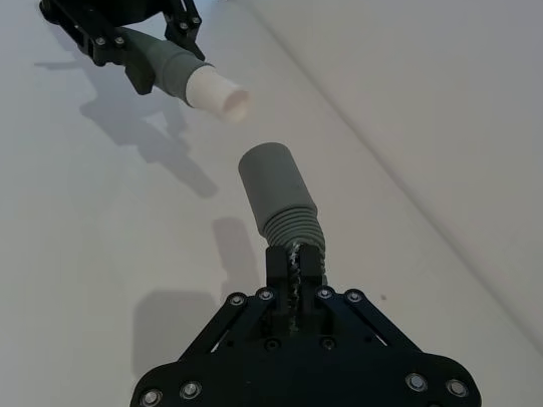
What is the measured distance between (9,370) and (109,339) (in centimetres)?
5.5

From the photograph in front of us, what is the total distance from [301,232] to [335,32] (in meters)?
0.57

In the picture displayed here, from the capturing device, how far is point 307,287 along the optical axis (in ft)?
0.51

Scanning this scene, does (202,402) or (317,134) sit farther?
(317,134)

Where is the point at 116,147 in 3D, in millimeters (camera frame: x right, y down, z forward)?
(-149, -54, 381)

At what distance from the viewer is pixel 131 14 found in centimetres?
26.0

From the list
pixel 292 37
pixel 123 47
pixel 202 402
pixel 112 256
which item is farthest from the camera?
pixel 292 37

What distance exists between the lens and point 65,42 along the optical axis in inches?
17.97

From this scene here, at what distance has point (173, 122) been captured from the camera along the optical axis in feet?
1.42

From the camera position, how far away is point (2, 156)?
0.33 meters

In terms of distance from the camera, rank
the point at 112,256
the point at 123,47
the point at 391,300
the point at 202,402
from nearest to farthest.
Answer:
the point at 202,402 < the point at 123,47 < the point at 112,256 < the point at 391,300

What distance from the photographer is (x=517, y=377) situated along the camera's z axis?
1.317 feet

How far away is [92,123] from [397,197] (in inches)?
14.87

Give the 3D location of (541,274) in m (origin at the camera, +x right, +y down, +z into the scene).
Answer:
(0.325, 0.085, 0.466)

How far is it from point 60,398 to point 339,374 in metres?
0.20

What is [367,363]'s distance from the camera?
109mm

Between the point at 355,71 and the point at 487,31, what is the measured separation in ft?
0.69

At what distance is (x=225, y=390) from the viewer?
4.05 inches

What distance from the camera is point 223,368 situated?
0.360ft

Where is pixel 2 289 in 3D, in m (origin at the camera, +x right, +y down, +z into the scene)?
(-0.176, 0.056, 0.258)

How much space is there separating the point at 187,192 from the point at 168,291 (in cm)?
10.7

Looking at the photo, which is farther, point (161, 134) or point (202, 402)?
point (161, 134)

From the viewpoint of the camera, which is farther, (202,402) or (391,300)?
(391,300)
